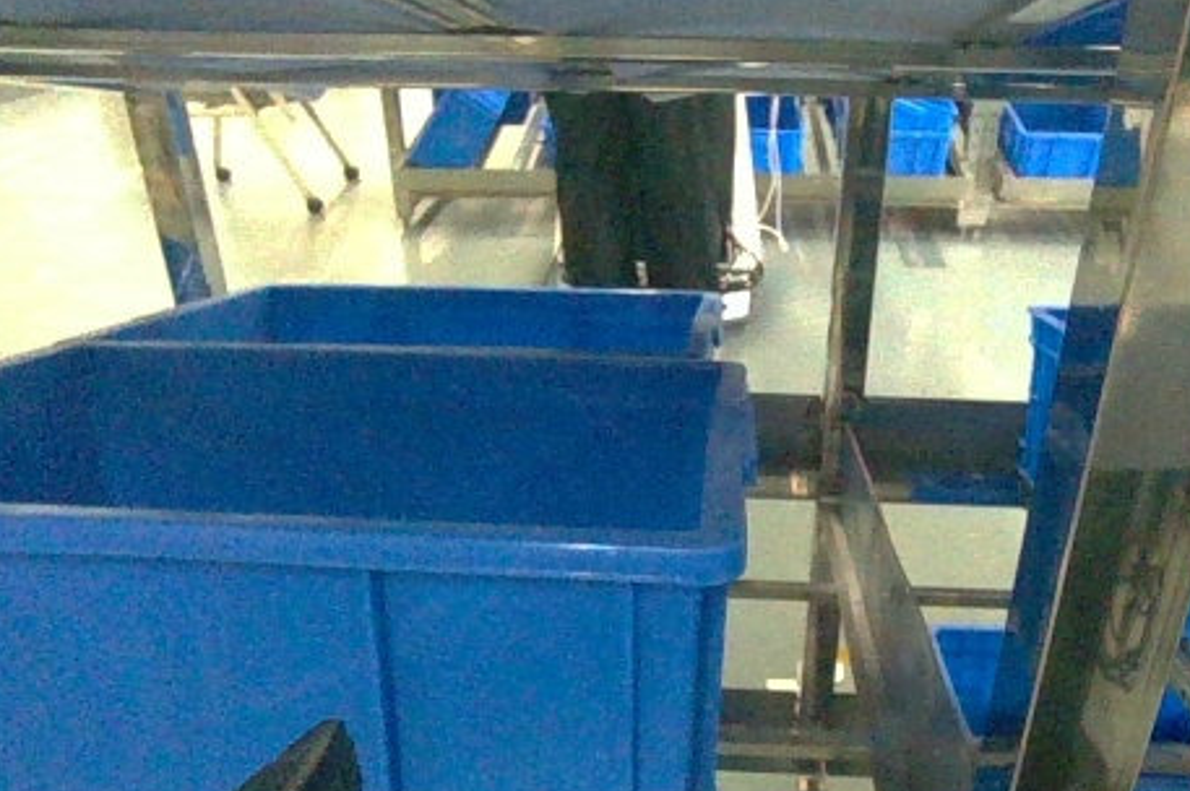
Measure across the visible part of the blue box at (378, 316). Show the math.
Physical span ~ 47.8 cm
Opposite edges: (171, 311), (720, 325)
Apparent span = sqrt((720 - 171)**2 + (325 - 311)**2) = 549 px
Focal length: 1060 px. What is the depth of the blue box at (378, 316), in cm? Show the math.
Distance = focal length * physical span / apparent span = 1060 * 47.8 / 549 = 92.3 cm
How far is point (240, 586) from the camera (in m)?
0.403
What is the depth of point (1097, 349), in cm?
25.7
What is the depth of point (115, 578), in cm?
40.7
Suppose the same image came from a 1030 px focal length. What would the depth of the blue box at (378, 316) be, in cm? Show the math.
Distance = focal length * physical span / apparent span = 1030 * 47.8 / 549 = 89.7 cm
